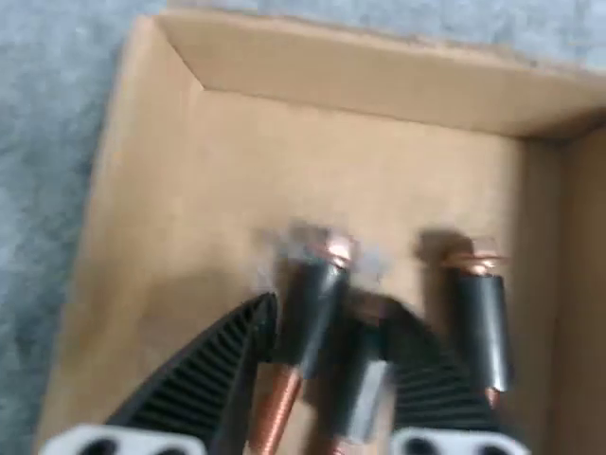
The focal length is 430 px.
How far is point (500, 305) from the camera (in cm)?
13.4
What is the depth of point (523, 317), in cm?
14.7
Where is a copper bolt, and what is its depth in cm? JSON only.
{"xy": [268, 433], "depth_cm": 13.3}
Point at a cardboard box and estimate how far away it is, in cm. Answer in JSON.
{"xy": [251, 123], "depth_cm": 15.7}
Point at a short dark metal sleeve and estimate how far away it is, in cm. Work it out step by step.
Pixel: (478, 312)
Edge pixels: (475, 275), (487, 387)
Span in pixels = sqrt((487 - 475)^2 + (387 - 275)^2) = 113 px
Actual span: about 3.3 cm
Distance from the camera = focal length * actual span / span in pixels = 430 * 3.3 / 113 = 12.6 cm
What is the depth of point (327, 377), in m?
0.144
